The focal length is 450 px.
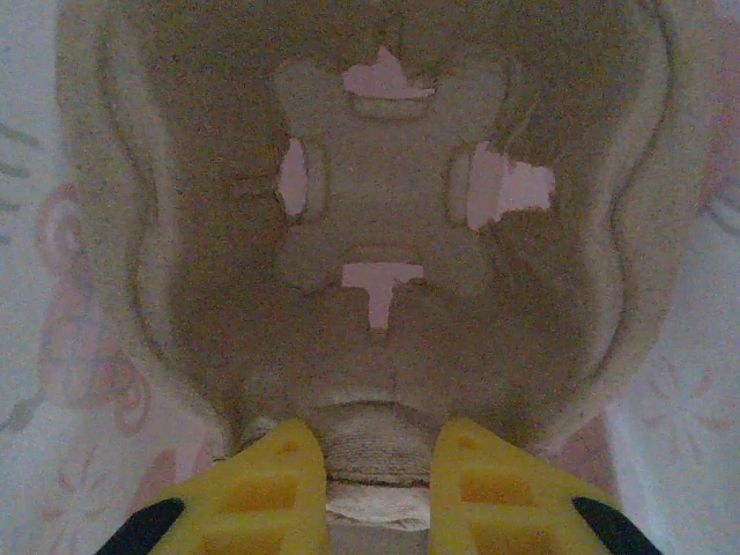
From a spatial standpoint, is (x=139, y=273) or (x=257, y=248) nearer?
(x=139, y=273)

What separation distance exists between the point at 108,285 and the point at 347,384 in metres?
0.049

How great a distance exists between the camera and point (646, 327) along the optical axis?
0.273ft

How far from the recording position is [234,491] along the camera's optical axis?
2.71 inches

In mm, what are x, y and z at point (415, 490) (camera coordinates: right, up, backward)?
(8, -40, -83)

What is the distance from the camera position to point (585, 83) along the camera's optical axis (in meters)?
0.079

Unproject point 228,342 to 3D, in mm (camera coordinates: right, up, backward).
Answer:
(-31, -14, -97)

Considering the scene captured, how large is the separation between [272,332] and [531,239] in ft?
0.196

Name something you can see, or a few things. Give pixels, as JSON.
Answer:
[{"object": "brown moulded-pulp cup tray", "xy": [393, 220]}]

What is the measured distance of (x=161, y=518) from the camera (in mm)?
59

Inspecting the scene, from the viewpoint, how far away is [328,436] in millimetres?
86

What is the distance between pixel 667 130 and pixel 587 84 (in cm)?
1.5

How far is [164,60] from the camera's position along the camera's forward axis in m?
0.075

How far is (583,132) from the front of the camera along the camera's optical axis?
8.1 centimetres

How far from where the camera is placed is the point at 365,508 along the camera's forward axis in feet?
0.280

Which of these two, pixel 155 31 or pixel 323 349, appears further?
pixel 323 349

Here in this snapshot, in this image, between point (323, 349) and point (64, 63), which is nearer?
point (64, 63)
